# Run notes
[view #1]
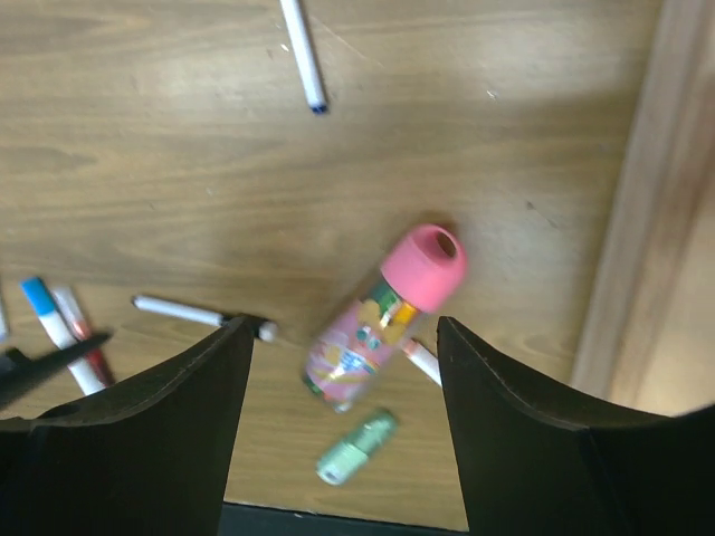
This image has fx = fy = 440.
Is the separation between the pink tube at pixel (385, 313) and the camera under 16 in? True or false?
True.
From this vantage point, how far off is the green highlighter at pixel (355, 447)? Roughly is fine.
I'd estimate 13 in.
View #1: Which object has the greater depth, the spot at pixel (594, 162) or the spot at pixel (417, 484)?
I'd go with the spot at pixel (417, 484).
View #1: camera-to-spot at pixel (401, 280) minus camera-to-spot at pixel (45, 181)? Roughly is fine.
Just about -2 in.
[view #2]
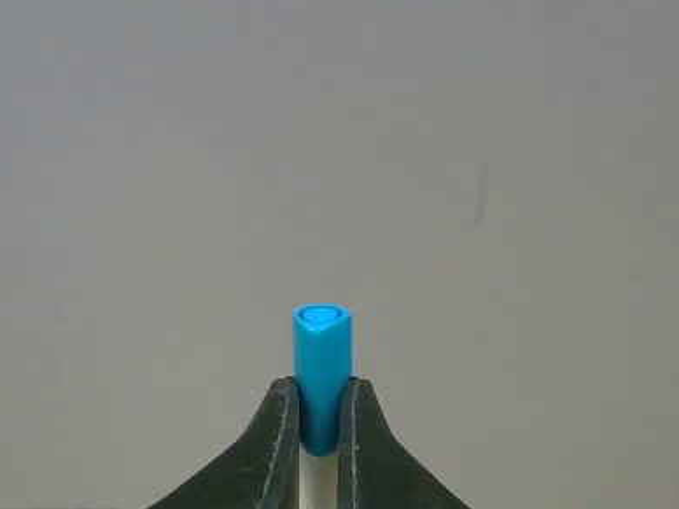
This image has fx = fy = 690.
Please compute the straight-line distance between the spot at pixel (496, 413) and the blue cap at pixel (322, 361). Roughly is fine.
Looks like 8 in.
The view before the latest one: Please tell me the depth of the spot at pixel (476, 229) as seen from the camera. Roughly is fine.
Close to 11 in.
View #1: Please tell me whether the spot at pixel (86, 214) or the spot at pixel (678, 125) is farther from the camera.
The spot at pixel (86, 214) is further away.
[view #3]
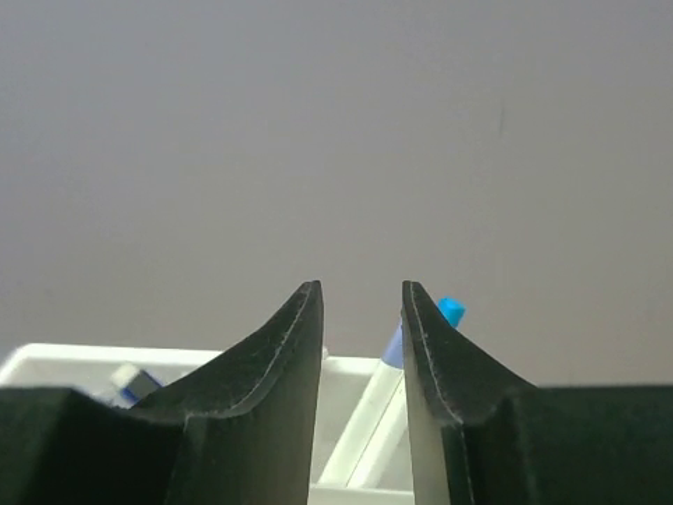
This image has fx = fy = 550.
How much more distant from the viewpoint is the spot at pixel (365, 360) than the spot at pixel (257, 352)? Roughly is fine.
Just about 7 in.
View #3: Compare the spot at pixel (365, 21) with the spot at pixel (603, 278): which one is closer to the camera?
That's the spot at pixel (365, 21).
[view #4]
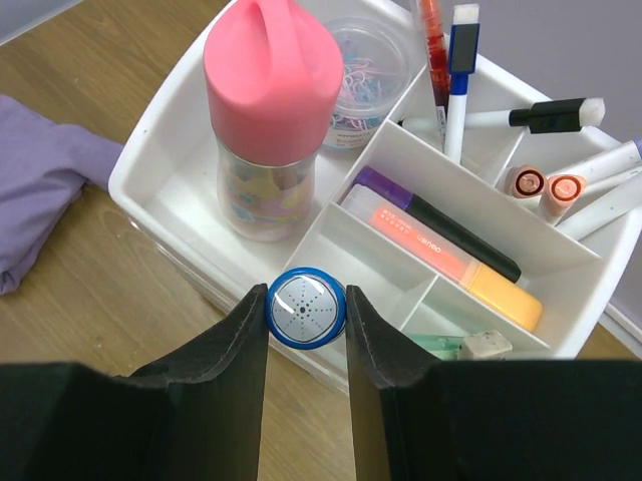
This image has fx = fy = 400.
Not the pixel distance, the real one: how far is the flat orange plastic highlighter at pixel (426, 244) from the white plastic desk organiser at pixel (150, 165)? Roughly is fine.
It comes to 6 in.
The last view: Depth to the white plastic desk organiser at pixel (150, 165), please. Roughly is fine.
Estimated at 8 in.
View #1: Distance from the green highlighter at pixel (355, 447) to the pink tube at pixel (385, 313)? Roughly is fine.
I'd say 5 in.
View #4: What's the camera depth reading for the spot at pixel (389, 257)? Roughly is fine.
Estimated at 8 in.
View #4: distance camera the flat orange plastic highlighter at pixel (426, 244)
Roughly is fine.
It's 8 in away.
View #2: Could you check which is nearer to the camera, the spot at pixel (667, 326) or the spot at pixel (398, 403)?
Pretty sure it's the spot at pixel (667, 326).
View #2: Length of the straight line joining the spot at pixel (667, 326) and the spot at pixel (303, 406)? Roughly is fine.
It's about 8 in.
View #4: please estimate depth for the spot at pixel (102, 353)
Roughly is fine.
Around 15 in.
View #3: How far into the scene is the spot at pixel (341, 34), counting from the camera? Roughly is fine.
Close to 12 in.
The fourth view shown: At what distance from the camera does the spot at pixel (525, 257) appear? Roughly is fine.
Its depth is about 9 in.
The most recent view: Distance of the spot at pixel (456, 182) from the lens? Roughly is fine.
Maybe 8 in.
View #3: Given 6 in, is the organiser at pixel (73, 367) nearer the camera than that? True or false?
False.
